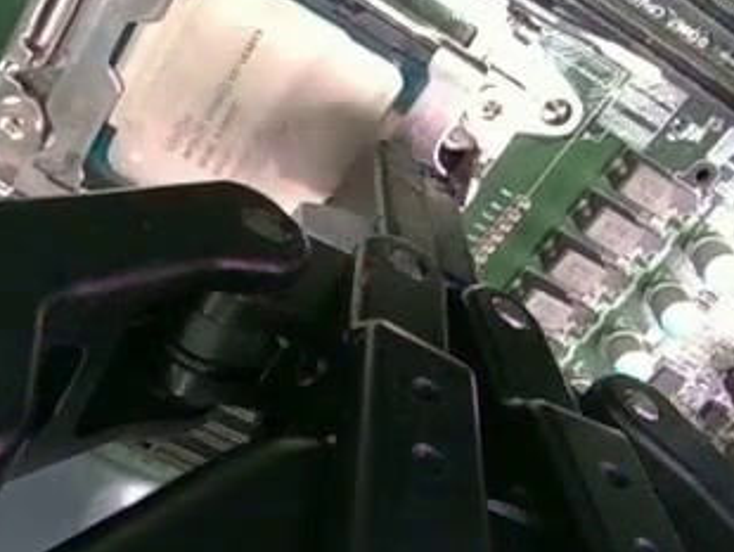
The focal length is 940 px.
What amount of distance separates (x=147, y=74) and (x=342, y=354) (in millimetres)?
80

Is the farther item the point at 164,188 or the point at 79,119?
the point at 79,119

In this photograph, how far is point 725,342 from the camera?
0.202m

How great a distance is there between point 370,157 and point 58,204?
0.251ft

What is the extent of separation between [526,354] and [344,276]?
25 mm

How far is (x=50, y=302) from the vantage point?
0.083m

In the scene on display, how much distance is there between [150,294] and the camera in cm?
9.5

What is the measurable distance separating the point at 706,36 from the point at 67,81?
0.112 metres

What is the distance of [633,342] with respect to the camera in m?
0.195

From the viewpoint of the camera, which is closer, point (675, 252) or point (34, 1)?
point (34, 1)

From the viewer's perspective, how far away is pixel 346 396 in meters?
0.091

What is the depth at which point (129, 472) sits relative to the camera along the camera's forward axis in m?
0.211

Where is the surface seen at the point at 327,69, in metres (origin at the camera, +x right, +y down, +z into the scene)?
(-0.007, -0.035, 0.159)

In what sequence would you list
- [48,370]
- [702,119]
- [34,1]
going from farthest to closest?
[702,119] → [34,1] → [48,370]

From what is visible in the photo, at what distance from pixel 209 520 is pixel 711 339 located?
0.153 meters

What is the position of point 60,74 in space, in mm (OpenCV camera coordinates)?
(-53, -35, 160)

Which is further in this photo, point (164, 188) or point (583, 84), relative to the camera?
point (583, 84)

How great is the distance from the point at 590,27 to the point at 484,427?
0.087m

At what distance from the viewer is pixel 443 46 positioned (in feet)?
0.521

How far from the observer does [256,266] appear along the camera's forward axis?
0.105 meters

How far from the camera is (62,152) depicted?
167mm

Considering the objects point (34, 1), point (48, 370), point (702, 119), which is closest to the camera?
point (48, 370)

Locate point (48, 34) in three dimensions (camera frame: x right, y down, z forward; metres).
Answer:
(-0.054, -0.041, 0.156)
